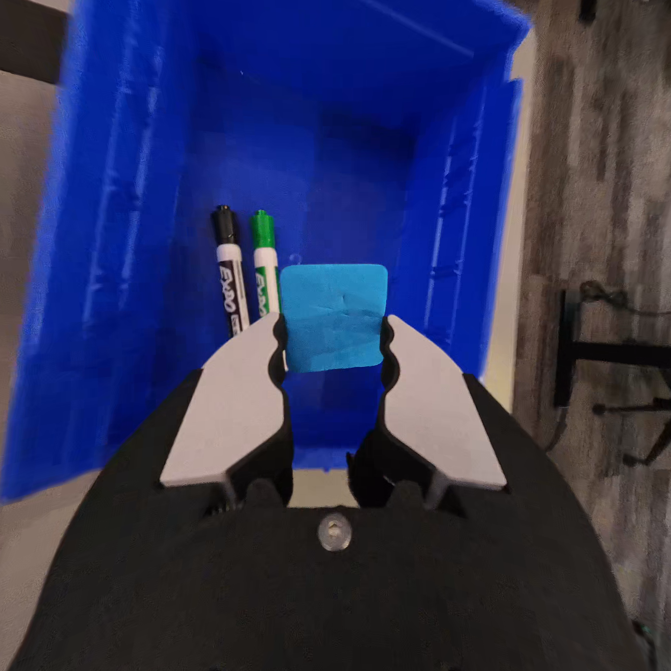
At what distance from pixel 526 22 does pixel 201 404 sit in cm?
26.7

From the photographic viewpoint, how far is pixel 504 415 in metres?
0.078

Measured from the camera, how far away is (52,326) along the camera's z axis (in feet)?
0.372

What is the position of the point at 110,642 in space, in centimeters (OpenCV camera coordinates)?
(-3.0, 4.1, 3.8)

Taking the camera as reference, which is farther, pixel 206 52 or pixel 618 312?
pixel 618 312

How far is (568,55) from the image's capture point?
1.302 metres

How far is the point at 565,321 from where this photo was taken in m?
1.322

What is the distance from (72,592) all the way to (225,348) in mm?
67

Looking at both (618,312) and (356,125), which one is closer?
(356,125)

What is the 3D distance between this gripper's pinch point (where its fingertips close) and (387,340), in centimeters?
3.4

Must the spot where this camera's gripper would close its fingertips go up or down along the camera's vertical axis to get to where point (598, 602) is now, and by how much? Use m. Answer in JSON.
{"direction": "down", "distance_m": 0.051}

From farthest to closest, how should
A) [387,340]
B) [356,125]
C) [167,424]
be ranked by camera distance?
1. [356,125]
2. [387,340]
3. [167,424]

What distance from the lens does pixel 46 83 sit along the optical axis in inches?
7.27

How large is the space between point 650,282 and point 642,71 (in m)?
1.079

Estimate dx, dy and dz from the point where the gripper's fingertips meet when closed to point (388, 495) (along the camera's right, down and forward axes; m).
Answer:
(0.035, 0.113, 0.040)

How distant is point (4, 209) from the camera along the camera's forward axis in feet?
0.594

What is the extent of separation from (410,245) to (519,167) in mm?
170

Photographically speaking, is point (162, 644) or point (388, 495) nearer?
point (162, 644)

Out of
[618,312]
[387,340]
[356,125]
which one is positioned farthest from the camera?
[618,312]

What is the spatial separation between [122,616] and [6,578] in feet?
0.884

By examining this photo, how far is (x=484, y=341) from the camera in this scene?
0.168 m

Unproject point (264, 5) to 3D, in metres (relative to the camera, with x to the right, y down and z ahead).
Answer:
(-0.043, -0.201, 0.171)

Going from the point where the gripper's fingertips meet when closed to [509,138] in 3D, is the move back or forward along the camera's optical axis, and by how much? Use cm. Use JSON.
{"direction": "forward", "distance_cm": 2.2}

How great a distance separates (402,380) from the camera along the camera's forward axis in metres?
0.089

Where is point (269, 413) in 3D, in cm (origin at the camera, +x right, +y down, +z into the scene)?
(-1.8, 2.1, 7.6)

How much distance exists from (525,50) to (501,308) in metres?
0.269

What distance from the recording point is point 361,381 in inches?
10.00
